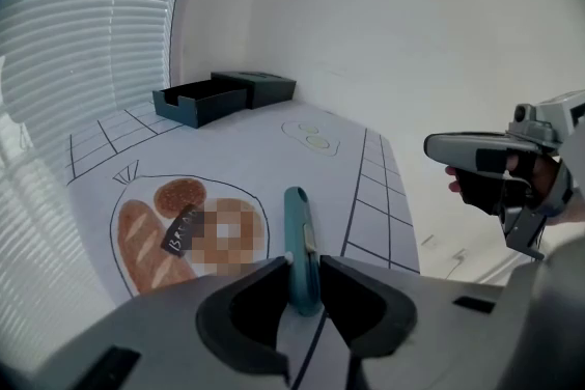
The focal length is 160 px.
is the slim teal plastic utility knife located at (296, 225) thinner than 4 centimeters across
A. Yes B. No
A.
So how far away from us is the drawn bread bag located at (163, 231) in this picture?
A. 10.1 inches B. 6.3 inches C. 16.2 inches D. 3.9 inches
D.
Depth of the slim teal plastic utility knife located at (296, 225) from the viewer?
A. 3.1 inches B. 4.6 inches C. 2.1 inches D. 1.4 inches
B.
